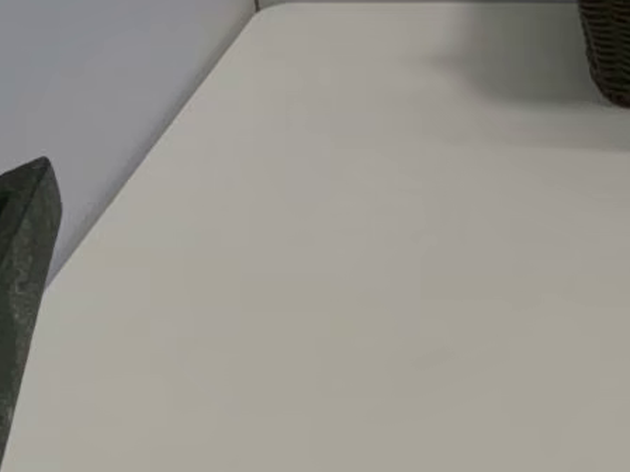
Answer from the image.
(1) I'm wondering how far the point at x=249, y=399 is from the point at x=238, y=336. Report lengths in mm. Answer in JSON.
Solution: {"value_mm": 40}
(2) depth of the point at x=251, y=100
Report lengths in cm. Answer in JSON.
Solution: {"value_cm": 57.3}
